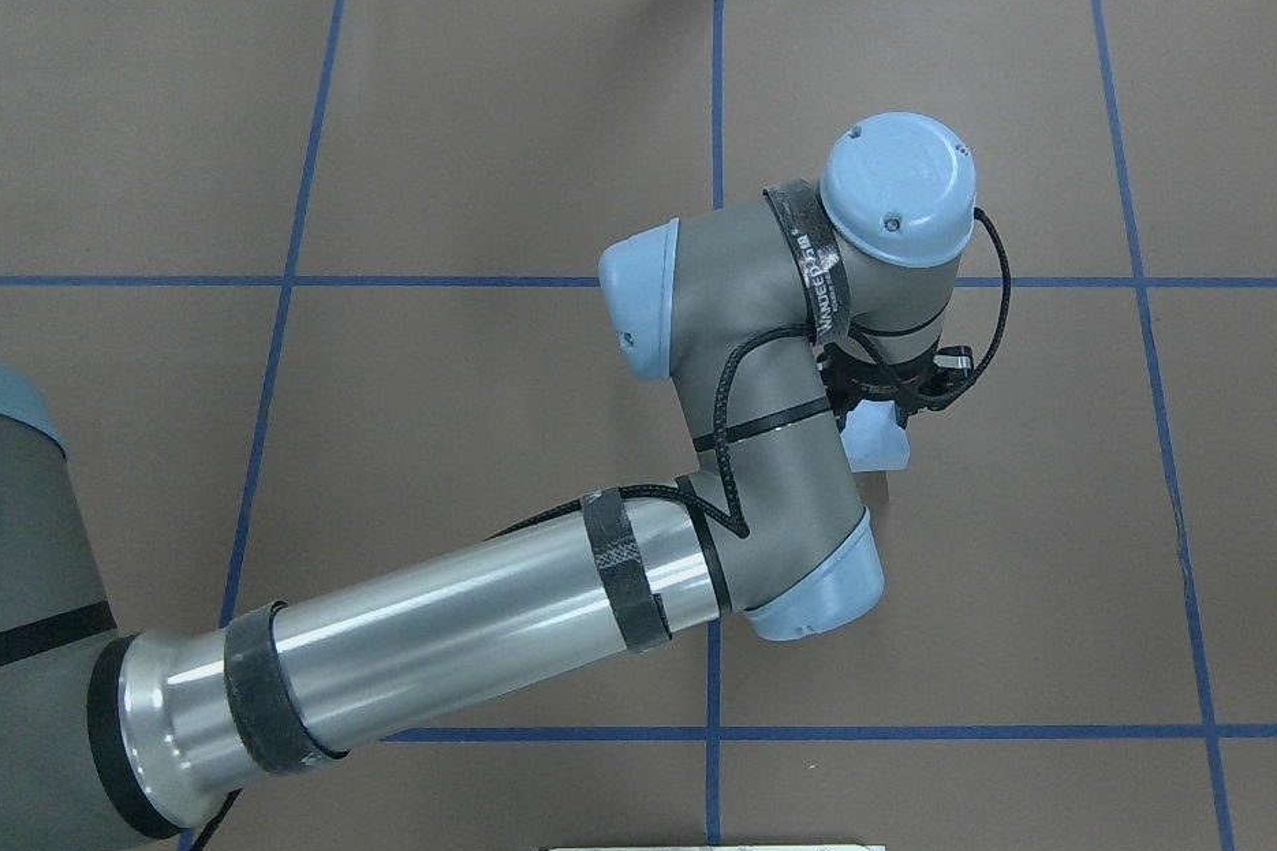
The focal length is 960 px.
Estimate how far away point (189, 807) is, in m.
0.432
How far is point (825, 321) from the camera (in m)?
0.489
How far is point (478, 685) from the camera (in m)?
0.452
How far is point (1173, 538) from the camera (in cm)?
81.8
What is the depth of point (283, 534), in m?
0.810
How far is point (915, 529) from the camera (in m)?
0.818
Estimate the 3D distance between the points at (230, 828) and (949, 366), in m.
0.645
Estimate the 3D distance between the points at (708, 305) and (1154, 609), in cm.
53.3
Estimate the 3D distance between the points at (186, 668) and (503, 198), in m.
0.591
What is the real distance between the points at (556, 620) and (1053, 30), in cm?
85.5
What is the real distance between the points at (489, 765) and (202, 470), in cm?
36.0
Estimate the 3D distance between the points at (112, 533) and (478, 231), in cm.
40.6
